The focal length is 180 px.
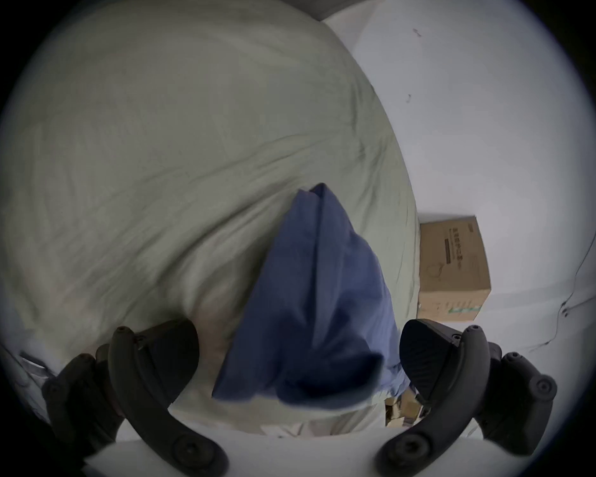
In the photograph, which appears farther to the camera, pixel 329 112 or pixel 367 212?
pixel 367 212

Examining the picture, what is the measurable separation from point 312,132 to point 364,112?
0.847 feet

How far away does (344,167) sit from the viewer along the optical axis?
0.639 feet

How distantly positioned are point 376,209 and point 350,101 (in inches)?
7.63

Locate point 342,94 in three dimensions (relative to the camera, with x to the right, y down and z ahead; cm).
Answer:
(7.0, -23.0, 22.3)

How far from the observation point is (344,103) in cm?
22.4

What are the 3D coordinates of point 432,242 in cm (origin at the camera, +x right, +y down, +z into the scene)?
(96.3, 3.1, 107.1)

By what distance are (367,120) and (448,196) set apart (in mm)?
1109

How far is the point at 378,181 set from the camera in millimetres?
298

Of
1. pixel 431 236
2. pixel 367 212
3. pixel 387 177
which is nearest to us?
pixel 367 212

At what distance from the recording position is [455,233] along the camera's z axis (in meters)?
0.984

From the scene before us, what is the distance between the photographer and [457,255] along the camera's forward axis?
0.885 m

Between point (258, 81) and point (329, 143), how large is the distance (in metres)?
0.096

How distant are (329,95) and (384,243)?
258 mm

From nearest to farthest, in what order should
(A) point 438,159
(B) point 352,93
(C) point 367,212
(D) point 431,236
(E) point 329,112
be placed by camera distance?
(E) point 329,112
(C) point 367,212
(B) point 352,93
(A) point 438,159
(D) point 431,236

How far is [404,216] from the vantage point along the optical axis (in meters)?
0.514

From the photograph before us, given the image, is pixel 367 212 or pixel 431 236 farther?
pixel 431 236

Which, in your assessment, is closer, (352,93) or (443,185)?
(352,93)

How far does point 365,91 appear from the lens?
0.353 metres

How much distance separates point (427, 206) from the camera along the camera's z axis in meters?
1.109

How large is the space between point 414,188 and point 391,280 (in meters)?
1.036

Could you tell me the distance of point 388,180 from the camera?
369 mm

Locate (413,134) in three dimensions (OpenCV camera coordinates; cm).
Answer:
(66.0, -59.7, 79.2)
